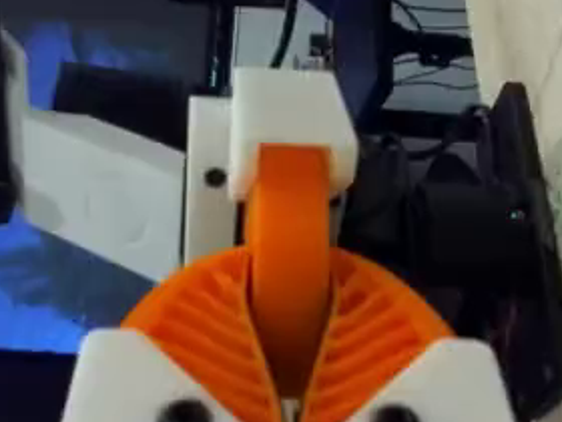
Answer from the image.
How far is pixel (161, 63) from where the picture was taken?
A: 301 cm B: 148 cm C: 73 cm

A

Does the gap between the lens and pixel (486, 33) exceed 77 cm?
A: No B: Yes

A

Quick one: depth of pixel (217, 39)?
A: 247 cm B: 441 cm C: 138 cm D: 77 cm

A

i need the depth for pixel (117, 230)
A: 50 cm B: 31 cm

B

What's the distance to pixel (560, 222) from the camera position?
A: 40 cm B: 20 cm

A

How far from the camera would you say pixel (364, 17) is?
A: 58 cm B: 92 cm

B

What is the distance between the camera and pixel (19, 191)?
A: 32 cm B: 123 cm C: 50 cm D: 79 cm

A

